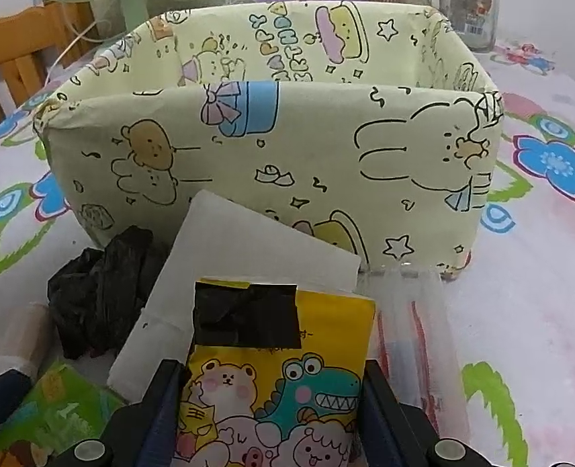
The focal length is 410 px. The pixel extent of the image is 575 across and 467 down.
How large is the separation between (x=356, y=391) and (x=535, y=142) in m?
0.287

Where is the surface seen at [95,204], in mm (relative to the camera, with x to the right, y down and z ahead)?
(-91, -15, 182)

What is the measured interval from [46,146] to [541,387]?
0.242 m

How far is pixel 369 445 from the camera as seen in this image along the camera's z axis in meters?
0.091

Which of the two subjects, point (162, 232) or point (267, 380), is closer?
point (267, 380)

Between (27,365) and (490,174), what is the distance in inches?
8.50

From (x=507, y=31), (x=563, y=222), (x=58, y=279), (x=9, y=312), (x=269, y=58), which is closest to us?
(x=58, y=279)

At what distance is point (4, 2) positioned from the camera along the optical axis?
55.9 centimetres

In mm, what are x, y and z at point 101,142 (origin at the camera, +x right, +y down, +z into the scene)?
(-76, -39, 156)

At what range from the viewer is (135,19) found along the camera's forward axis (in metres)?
0.495

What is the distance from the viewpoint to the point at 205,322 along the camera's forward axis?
4.27 inches

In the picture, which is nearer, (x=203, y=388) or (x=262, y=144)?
(x=203, y=388)

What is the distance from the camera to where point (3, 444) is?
0.373 feet

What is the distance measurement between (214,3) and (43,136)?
21.36 inches

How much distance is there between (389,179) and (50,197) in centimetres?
25.1

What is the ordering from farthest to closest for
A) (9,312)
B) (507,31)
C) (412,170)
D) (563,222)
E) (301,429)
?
(507,31)
(563,222)
(9,312)
(412,170)
(301,429)

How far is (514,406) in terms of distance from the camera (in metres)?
0.143

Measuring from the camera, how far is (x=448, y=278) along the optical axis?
0.195 meters

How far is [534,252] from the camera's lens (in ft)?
0.666

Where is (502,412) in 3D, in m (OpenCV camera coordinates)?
(0.090, 0.071, 0.142)

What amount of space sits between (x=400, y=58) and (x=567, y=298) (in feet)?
0.598

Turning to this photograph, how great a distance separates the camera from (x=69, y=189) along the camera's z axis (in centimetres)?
17.7

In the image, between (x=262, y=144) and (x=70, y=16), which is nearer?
(x=262, y=144)
